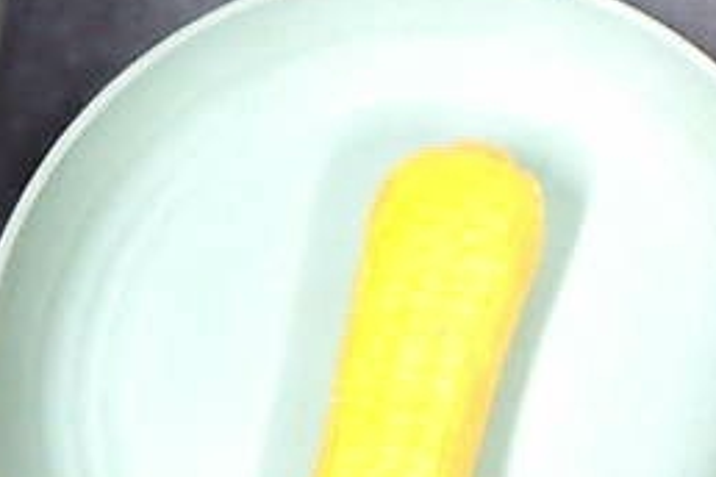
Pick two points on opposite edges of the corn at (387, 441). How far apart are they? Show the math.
Physical size ≈ 3.6 cm
Edges: (326, 424), (479, 467)
Apparent size = √((479 - 326)² + (467 - 424)²) = 159 px
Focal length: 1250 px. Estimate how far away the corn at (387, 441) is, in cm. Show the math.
Depth = focal length · physical size / apparent size = 1250 · 3.6 / 159 = 28.3 cm
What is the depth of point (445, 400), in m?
0.262
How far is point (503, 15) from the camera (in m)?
0.306
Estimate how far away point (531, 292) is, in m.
0.305
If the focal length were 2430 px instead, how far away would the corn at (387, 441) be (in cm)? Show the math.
Depth = focal length · physical size / apparent size = 2430 · 3.6 / 159 = 55.0 cm
